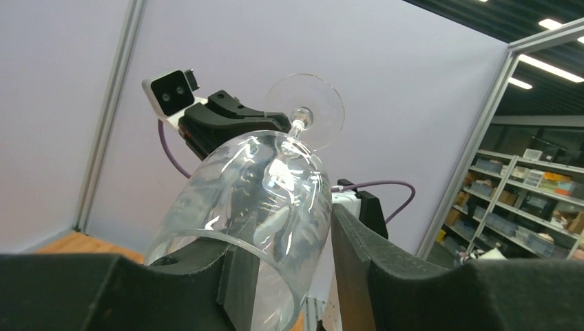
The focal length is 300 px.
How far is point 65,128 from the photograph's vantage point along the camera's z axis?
73.3 centimetres

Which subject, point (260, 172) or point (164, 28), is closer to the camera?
point (260, 172)

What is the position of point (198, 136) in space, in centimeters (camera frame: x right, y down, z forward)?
(-10.2, -3.3, 30.6)

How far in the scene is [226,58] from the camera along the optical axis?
839 millimetres

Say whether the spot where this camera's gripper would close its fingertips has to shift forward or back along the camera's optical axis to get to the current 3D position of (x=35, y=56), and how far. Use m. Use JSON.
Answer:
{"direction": "forward", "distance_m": 0.441}

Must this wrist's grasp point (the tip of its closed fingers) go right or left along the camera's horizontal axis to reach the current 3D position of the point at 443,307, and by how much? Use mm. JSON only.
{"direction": "right", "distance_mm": 20}

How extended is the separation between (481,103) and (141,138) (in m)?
1.003

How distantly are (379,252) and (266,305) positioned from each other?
8.3 cm

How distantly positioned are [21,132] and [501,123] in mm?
6375

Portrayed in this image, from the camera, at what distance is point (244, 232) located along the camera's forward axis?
0.100 m

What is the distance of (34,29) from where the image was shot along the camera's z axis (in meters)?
0.572

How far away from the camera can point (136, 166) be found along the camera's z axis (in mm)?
891

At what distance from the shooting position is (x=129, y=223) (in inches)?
36.11

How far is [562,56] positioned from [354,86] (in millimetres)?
3736

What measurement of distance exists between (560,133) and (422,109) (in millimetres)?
4865

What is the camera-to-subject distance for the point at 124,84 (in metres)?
0.851

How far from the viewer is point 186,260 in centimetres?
7.2

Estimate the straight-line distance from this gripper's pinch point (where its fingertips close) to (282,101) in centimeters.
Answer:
16.1

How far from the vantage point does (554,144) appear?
426.7 cm

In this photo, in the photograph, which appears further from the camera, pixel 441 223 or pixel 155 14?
pixel 441 223

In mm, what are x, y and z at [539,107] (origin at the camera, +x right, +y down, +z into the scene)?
(3685, -933, 4465)

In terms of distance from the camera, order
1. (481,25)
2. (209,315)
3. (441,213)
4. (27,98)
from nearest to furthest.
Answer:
(209,315)
(27,98)
(441,213)
(481,25)

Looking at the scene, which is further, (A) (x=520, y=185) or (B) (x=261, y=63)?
(A) (x=520, y=185)

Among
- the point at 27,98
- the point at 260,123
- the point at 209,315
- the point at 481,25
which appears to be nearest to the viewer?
the point at 209,315

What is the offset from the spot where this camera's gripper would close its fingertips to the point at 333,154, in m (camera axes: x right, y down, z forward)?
(0.108, -0.061, 0.730)

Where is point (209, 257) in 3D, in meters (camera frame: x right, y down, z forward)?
(-0.022, 0.022, 0.075)

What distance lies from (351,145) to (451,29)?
42.3cm
